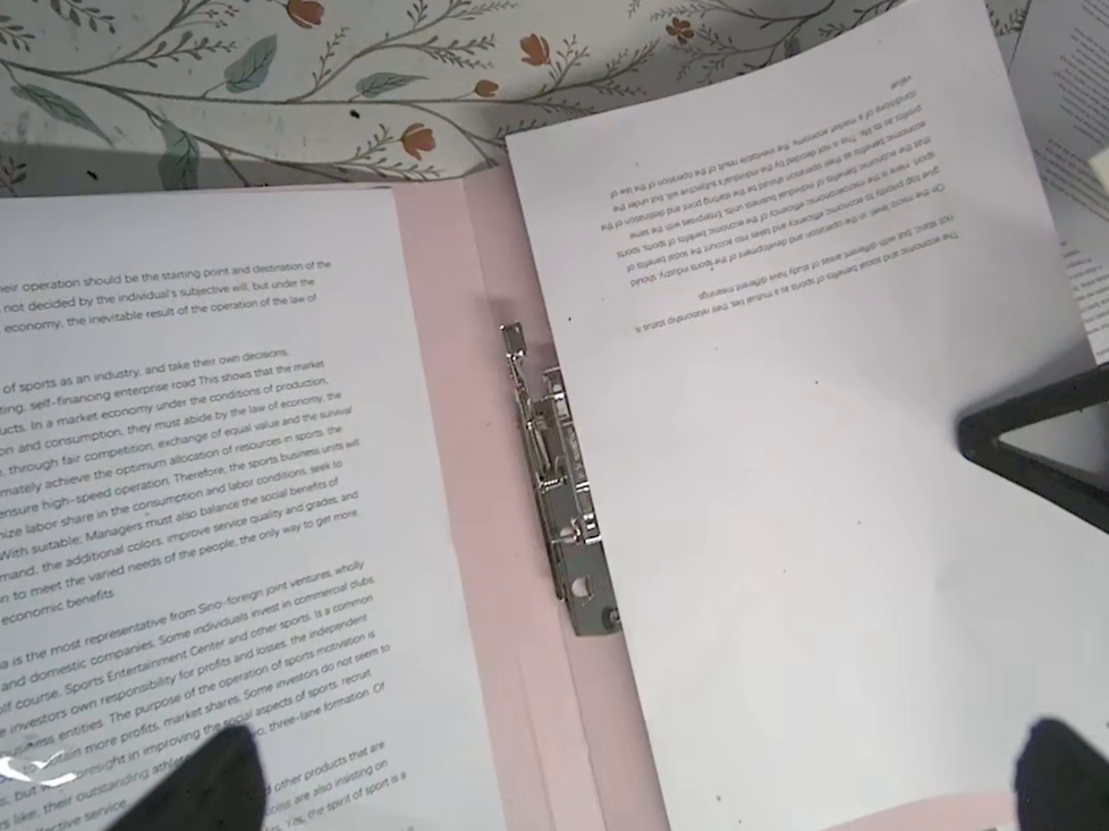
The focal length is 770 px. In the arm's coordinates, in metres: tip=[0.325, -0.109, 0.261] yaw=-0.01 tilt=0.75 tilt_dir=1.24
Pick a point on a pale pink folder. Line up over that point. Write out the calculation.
Pale pink folder: pixel (565, 723)
Spot straight below the gripper: (466, 602)
Gap right in the image ~ 0.043 m
Gap up in the image ~ -0.048 m
Image right, in the arm's axes = (cos(yaw), sin(yaw)) = (cos(-0.01), sin(-0.01)) = (1.000, -0.010)
Image up, in the arm's axes = (-sin(yaw), cos(yaw)) = (0.010, 1.000)
Move = gap right * image right + gap up * image up = 0.043 * (1.000, -0.010) + (-0.048) * (0.010, 1.000) = (0.043, -0.048) m
Target = tip + move = (0.325, -0.109) + (0.043, -0.048) = (0.368, -0.157) m
Length of the move = sqrt(0.043**2 + (-0.048)**2) = 0.064 m
Lined up before moving (within 0.02 m)? 0.064 >= 0.02, so no
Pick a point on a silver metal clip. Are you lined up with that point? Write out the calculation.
Silver metal clip: pixel (542, 412)
Spot straight below the gripper: (466, 602)
Gap right in the image ~ 0.030 m
Gap up in the image ~ 0.076 m
Image right, in the arm's axes = (cos(yaw), sin(yaw)) = (cos(-0.01), sin(-0.01)) = (1.000, -0.010)
Image up, in the arm's axes = (-sin(yaw), cos(yaw)) = (0.010, 1.000)
Move = gap right * image right + gap up * image up = 0.030 * (1.000, -0.010) + 0.076 * (0.010, 1.000) = (0.031, 0.076) m
Target = tip + move = (0.325, -0.109) + (0.031, 0.076) = (0.356, -0.033) m
Length of the move = sqrt(0.031**2 + 0.076**2) = 0.082 m
Lined up (within 0.02 m)? 0.082 >= 0.02, so no
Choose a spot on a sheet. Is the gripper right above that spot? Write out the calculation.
Sheet: pixel (799, 256)
Spot straight below the gripper: (466, 602)
Gap right in the image ~ 0.124 m
Gap up in the image ~ 0.130 m
Image right, in the arm's axes = (cos(yaw), sin(yaw)) = (cos(-0.01), sin(-0.01)) = (1.000, -0.010)
Image up, in the arm's axes = (-sin(yaw), cos(yaw)) = (0.010, 1.000)
Move = gap right * image right + gap up * image up = 0.124 * (1.000, -0.010) + 0.130 * (0.010, 1.000) = (0.125, 0.129) m
Target = tip + move = (0.325, -0.109) + (0.125, 0.129) = (0.450, 0.020) m
Length of the move = sqrt(0.125**2 + 0.129**2) = 0.180 m
Lined up (within 0.02 m)? 0.180 >= 0.02, so no
